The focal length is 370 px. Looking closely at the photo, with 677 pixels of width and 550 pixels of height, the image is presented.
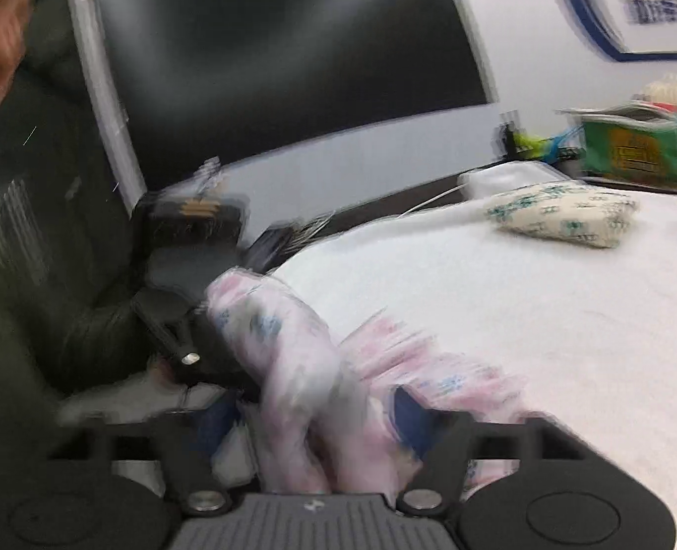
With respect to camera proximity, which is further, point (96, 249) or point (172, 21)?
point (96, 249)

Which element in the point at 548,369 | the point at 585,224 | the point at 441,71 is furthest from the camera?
the point at 441,71

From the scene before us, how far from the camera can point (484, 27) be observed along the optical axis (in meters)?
2.31

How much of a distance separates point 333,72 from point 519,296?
7.173ft

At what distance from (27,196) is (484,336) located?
2.45 m

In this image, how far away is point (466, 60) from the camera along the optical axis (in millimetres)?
2352

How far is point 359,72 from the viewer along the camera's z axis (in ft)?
7.01

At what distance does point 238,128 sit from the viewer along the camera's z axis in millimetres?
1989

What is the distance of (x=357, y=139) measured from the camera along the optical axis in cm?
226.8

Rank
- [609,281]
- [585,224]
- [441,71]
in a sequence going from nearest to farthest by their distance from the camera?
[609,281] < [585,224] < [441,71]

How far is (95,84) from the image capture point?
1685 mm

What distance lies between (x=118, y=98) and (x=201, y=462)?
2319mm

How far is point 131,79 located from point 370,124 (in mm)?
1513

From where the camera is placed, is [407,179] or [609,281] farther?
[407,179]

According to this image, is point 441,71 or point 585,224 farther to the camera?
point 441,71

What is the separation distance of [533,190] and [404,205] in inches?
14.64

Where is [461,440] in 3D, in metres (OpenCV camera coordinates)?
(0.030, 0.039, 0.079)

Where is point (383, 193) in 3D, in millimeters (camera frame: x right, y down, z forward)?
(301, -550, 2436)

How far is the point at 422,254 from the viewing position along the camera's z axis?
488mm

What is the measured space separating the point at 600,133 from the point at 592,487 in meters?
0.82

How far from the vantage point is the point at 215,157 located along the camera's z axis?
6.556ft

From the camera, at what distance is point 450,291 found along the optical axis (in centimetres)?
37.4

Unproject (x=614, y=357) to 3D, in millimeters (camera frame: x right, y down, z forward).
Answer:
(205, 55, 212)
